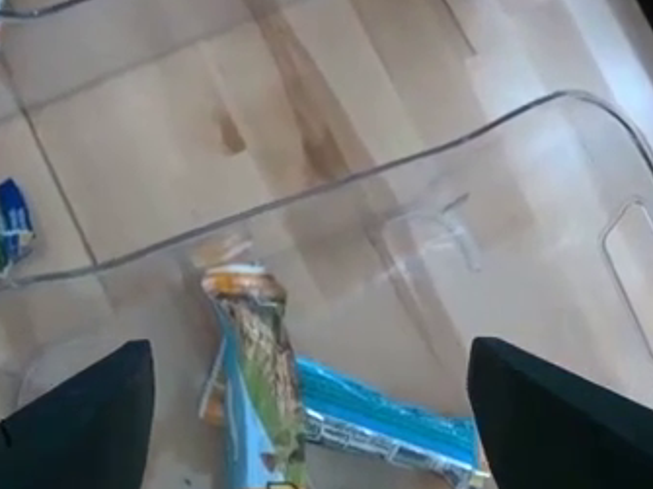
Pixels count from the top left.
the point at (383, 484) camera depth - 28.8 cm
the point at (585, 488) to the point at (182, 96) dist - 26.0 cm
camera depth of the point at (166, 351) - 26.8 cm
the point at (182, 96) distance to camera - 29.6 cm
lens-to-point at (283, 336) distance - 25.5 cm
depth reading for the point at (384, 209) - 32.0 cm
camera range to the point at (585, 488) - 7.7 cm
range the point at (166, 351) to the point at (283, 336) - 5.4 cm
